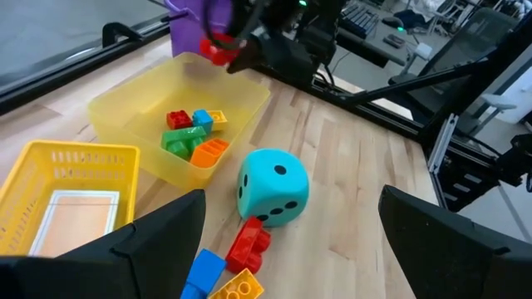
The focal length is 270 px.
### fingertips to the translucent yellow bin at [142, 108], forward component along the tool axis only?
About 36.4 centimetres

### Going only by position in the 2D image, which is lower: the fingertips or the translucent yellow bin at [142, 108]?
The fingertips

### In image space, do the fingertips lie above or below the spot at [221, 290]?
Above

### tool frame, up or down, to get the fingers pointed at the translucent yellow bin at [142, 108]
Down

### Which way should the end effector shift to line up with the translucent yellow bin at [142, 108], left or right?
Left

